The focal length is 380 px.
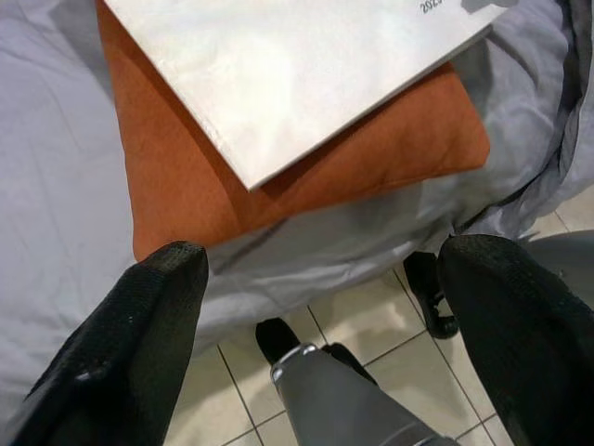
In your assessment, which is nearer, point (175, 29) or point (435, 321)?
point (175, 29)

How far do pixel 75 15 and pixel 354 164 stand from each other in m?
0.258

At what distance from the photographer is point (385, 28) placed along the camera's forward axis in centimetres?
20.1

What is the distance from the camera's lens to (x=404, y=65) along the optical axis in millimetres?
207

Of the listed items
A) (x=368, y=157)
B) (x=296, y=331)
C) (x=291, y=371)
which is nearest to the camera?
(x=368, y=157)

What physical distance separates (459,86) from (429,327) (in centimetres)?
60.9

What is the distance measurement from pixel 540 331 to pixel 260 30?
180mm

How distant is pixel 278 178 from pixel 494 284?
5.81 inches

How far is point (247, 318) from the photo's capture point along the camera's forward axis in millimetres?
328

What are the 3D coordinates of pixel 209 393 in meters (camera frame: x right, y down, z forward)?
(-0.175, 0.323, 0.708)

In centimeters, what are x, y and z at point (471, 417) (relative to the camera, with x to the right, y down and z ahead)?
(33.5, 38.4, 73.6)

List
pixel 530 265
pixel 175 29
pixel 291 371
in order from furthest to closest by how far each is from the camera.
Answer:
1. pixel 291 371
2. pixel 175 29
3. pixel 530 265

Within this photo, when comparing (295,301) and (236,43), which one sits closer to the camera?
(236,43)

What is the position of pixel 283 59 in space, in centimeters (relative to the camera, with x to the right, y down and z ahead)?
(-0.9, -8.2, 18.7)

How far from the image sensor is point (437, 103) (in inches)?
9.25

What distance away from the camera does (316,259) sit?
0.332m

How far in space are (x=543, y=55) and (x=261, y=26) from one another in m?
0.263

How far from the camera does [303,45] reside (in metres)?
0.189

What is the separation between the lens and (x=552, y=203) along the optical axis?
384 millimetres

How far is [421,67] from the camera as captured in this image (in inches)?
8.31

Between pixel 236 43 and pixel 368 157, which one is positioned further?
pixel 368 157

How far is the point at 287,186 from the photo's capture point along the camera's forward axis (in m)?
0.212

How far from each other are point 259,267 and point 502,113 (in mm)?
239
